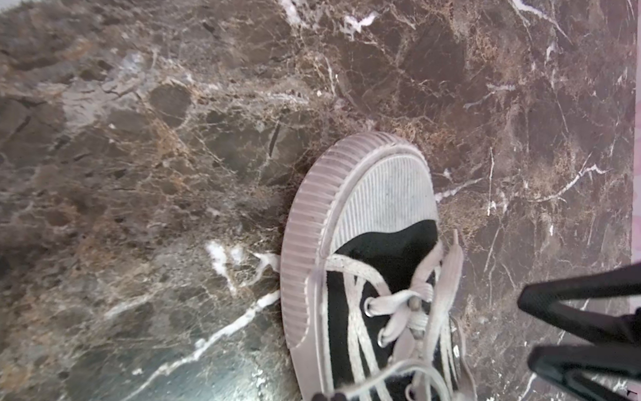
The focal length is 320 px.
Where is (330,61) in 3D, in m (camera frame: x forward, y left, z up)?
(0.189, -0.006, 0.073)

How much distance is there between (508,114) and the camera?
29.4 cm

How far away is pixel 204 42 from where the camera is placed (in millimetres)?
152

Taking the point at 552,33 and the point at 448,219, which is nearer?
the point at 448,219

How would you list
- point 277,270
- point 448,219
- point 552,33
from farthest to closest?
point 552,33
point 448,219
point 277,270

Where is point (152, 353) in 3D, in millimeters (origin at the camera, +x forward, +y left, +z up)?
(137, 74, -63)

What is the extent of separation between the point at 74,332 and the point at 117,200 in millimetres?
51

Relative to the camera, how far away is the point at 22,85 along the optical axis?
118 millimetres

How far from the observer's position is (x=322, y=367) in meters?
0.146

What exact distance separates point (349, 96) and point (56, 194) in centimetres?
14.9

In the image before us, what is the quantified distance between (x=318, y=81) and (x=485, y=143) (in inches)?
6.63

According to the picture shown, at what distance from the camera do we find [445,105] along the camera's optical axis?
0.245 meters

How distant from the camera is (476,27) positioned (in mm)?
266

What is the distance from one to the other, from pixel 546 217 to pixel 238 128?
341mm

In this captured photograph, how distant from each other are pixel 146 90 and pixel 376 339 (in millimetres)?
146

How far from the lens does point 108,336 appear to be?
12.8 centimetres

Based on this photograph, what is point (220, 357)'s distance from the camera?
0.499 feet

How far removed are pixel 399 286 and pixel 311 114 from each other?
0.100 m

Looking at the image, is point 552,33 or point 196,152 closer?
point 196,152

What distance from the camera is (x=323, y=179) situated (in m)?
0.154

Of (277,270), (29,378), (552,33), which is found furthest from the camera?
(552,33)

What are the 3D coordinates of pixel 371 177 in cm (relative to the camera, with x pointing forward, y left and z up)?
(15.4, -2.5, 1.0)

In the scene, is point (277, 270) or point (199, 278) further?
point (277, 270)
